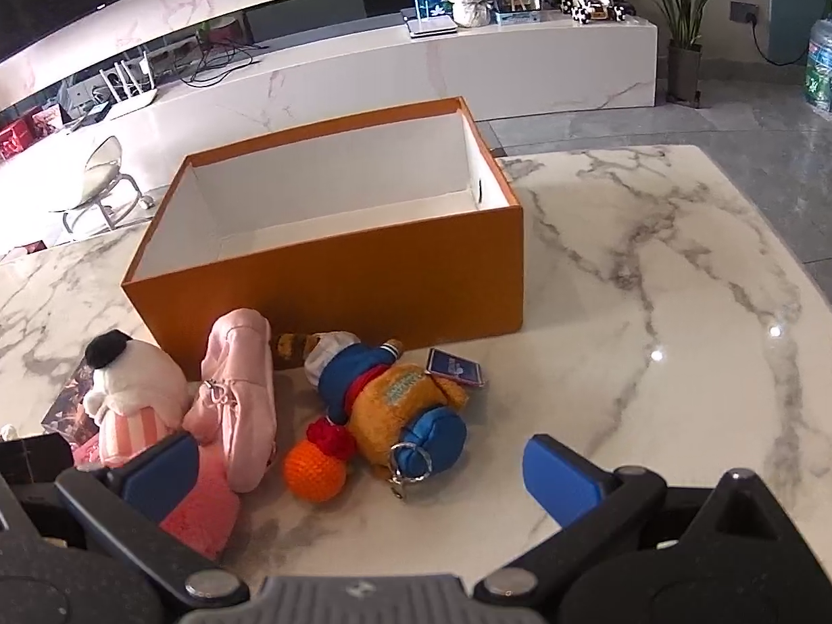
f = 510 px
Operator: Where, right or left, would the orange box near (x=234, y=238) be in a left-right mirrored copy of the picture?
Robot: Right.
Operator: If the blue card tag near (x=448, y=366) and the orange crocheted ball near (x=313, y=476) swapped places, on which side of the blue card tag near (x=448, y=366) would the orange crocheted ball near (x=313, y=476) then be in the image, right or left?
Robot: Right.
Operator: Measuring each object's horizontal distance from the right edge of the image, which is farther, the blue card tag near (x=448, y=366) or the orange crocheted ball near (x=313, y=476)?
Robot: The orange crocheted ball.
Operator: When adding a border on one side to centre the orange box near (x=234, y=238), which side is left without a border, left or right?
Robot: Right.
